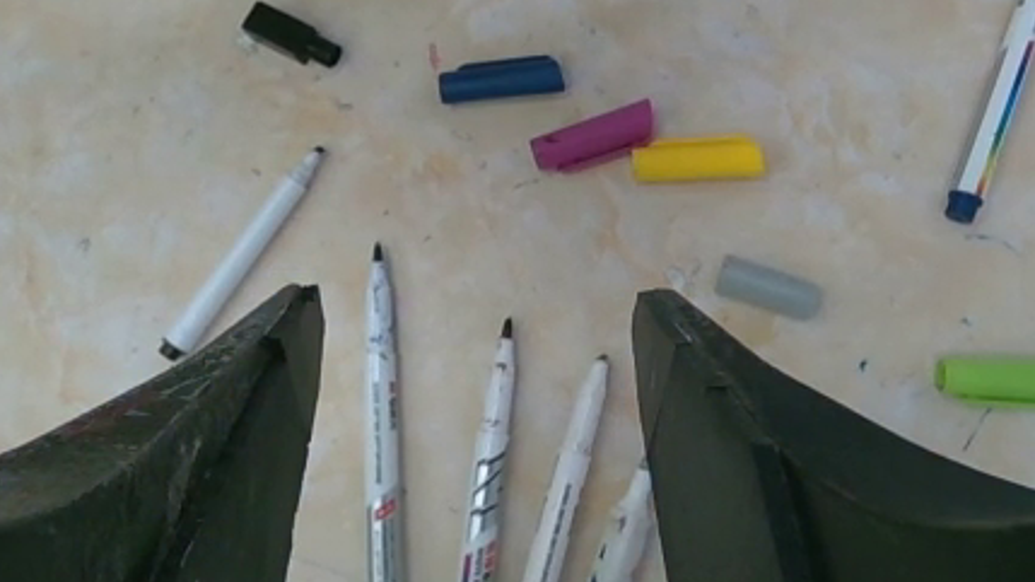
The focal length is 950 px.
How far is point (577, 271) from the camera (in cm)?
30.9
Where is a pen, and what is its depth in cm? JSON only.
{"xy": [1026, 25], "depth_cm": 30.7}
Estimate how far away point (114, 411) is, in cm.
9.5
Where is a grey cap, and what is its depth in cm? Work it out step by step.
Location: (749, 281)
Opposite edges: (719, 273), (820, 307)
Size in the image = √((820 − 719)² + (307 − 273)²) = 107 px
True size ≈ 3.2 cm
Distance from the camera = focal length × true size / size in the image = 950 × 3.2 / 107 = 28.4 cm
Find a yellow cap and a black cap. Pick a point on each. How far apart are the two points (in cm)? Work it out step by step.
Yellow cap: at (722, 158), depth ≈ 30.4 cm
Black cap: at (266, 25), depth ≈ 32.7 cm
Gap in the image plane ≈ 15.9 cm
Depth gap = 32.7 − 30.4 = 2.3 cm
Total distance = √(gap in the image plane² + depth gap²) = √(15.9² + 2.3²) = 16.1 cm
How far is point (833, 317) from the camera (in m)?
0.299
